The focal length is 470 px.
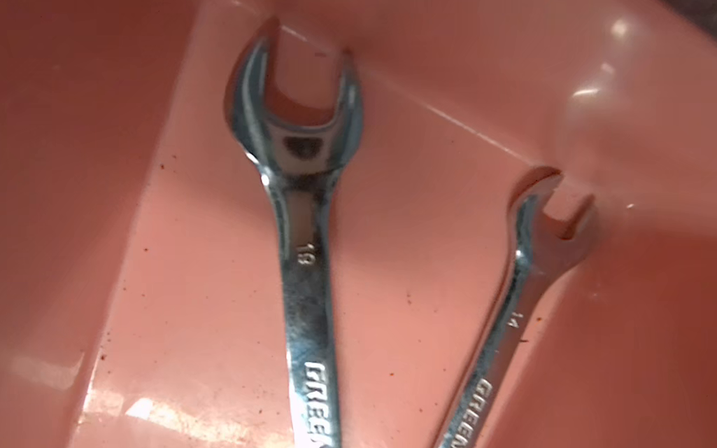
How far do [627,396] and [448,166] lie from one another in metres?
0.082

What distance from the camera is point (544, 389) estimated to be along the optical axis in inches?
6.13

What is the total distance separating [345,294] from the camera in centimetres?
15.1

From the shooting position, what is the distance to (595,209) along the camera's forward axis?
0.155 meters

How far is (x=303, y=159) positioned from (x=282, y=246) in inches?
0.97

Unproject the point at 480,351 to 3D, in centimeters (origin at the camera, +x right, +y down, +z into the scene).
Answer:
(4.2, 4.2, 15.6)

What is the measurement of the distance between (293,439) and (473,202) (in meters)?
0.096

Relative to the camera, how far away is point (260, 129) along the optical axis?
13.8cm

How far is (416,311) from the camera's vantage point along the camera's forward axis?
15.5cm

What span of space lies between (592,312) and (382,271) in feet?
0.232

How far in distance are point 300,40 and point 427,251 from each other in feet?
0.224

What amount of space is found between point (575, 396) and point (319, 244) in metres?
0.093

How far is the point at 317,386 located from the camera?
151 millimetres

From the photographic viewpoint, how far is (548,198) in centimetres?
15.2

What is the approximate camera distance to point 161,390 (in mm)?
149

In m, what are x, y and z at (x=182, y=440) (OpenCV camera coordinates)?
(-0.059, 0.068, 0.152)

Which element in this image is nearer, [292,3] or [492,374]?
[292,3]

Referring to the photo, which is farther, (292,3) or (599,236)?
(599,236)

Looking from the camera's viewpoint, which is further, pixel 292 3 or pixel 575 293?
pixel 575 293

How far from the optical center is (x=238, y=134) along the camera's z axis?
0.453 feet

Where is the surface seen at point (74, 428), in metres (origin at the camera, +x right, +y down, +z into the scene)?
(-0.090, 0.061, 0.147)
